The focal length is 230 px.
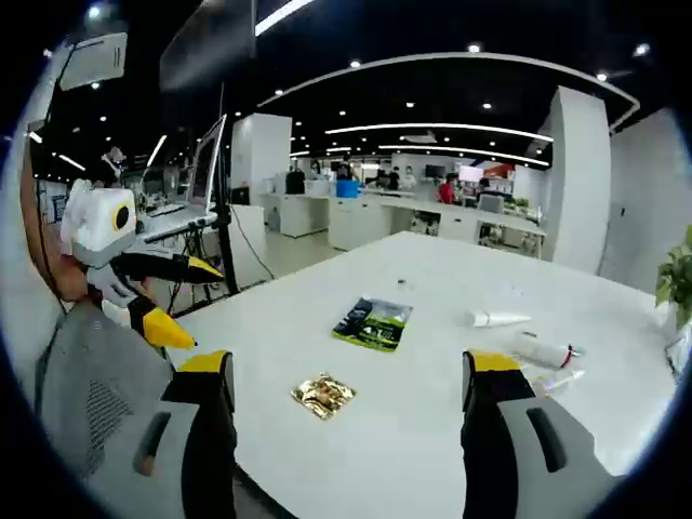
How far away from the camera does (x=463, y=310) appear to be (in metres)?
0.411

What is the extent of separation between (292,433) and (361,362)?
0.465 ft

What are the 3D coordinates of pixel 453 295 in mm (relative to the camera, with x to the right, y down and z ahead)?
(236, 91, 467)

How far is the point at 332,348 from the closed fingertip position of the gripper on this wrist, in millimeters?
216

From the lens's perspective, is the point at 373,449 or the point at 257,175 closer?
the point at 373,449

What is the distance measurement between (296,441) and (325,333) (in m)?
0.192

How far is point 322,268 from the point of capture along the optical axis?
1.916 feet

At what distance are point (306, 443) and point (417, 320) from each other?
0.933 ft

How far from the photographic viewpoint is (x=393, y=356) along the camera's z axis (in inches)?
12.15

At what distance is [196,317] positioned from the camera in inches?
14.02

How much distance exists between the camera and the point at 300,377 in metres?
0.266

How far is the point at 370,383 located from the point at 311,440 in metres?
0.110

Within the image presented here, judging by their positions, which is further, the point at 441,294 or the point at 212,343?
the point at 441,294

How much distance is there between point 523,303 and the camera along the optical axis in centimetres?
41.9

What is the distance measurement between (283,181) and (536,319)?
345.1 cm

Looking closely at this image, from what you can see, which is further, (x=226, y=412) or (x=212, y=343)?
(x=212, y=343)

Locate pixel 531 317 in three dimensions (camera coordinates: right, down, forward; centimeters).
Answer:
(39.9, 13.6, 36.4)

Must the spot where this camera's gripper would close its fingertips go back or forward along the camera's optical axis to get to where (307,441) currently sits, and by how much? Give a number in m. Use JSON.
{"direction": "forward", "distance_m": 0.051}

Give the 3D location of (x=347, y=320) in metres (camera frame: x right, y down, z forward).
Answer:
(0.000, 0.114, 0.387)

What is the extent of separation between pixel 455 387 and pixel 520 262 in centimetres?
66.2

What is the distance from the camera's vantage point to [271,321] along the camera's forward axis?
37.4 cm

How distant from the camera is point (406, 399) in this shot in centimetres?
23.5

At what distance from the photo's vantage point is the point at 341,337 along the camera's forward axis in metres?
0.345

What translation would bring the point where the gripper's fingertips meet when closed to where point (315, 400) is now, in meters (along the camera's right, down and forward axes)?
(-0.051, 0.121, 0.106)

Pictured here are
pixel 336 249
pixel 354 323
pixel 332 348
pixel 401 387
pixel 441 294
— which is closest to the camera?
pixel 401 387

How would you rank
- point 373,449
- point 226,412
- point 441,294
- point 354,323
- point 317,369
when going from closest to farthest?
point 226,412
point 373,449
point 317,369
point 354,323
point 441,294

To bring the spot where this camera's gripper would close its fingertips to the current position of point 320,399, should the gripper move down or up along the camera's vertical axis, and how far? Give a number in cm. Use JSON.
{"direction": "down", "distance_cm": 12.0}
